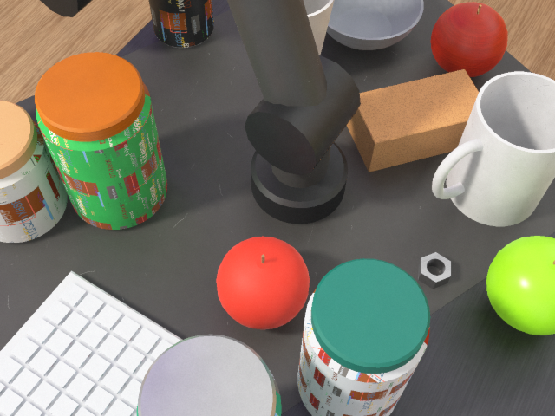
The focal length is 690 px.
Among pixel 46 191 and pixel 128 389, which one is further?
pixel 46 191

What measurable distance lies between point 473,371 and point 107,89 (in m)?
0.368

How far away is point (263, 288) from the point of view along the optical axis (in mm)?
528

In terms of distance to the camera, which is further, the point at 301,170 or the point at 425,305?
the point at 301,170

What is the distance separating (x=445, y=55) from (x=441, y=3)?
5.14 inches

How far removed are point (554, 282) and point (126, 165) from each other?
1.131ft

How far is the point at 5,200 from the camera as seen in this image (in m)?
0.560

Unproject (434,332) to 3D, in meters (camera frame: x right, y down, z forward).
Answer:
(0.132, 0.104, 0.582)

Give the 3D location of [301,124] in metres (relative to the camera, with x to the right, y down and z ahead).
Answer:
(0.018, -0.064, 0.528)

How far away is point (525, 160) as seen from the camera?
55.4cm

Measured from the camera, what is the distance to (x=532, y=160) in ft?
1.815

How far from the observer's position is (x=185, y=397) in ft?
1.300

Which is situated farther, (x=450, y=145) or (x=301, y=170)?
(x=450, y=145)

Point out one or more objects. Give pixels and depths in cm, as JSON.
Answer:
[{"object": "jar", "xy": [102, 139], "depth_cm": 52.2}, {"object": "mug", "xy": [496, 164], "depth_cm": 57.1}, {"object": "nut", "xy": [438, 263], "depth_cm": 60.9}, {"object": "bowl", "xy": [373, 22], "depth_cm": 77.6}]

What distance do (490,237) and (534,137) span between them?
101 millimetres

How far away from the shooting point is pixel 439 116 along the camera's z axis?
0.648 meters

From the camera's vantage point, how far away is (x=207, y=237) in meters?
0.626

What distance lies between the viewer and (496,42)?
27.03 inches
